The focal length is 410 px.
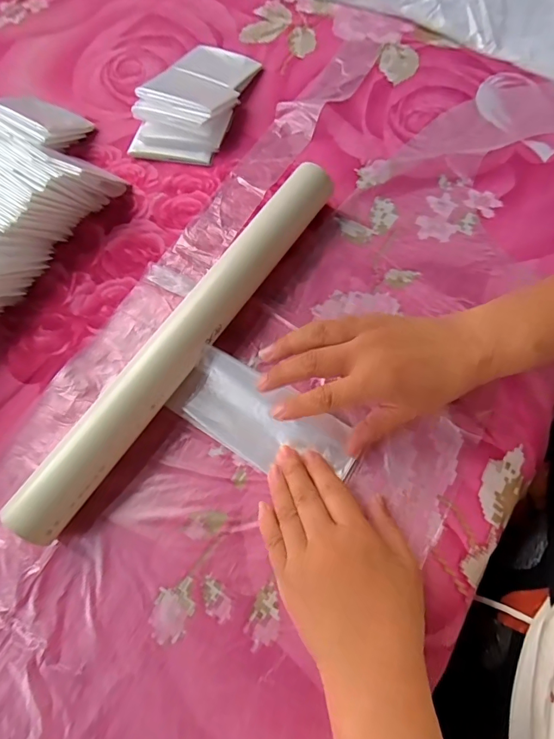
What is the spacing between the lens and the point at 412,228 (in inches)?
14.76

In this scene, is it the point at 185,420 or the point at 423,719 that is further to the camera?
the point at 185,420

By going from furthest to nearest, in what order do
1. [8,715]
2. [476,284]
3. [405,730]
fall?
[476,284]
[8,715]
[405,730]

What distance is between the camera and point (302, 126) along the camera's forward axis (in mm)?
417

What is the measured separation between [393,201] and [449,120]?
122 millimetres

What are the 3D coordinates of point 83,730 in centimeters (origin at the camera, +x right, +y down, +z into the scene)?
(-11.7, 21.9, 25.1)

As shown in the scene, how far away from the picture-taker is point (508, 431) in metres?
0.308

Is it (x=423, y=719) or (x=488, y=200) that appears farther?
(x=488, y=200)

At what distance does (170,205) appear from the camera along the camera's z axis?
396mm

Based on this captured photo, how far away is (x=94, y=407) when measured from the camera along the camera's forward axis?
282mm

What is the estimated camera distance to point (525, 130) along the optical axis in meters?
0.408

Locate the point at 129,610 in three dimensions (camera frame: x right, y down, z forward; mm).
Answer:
(-97, 159, 273)

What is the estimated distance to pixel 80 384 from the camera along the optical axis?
0.333 m

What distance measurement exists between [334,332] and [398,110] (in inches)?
11.86

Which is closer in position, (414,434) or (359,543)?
(359,543)

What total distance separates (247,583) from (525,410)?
0.240 meters

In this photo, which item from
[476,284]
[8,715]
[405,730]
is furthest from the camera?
[476,284]

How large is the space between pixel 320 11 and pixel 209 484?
0.554 metres

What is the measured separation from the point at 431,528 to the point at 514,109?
0.419 meters

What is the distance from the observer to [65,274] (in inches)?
14.61

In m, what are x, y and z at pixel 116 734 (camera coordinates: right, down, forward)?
(-0.097, 0.220, 0.249)

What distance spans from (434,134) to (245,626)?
463 mm

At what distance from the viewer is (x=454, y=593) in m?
0.272
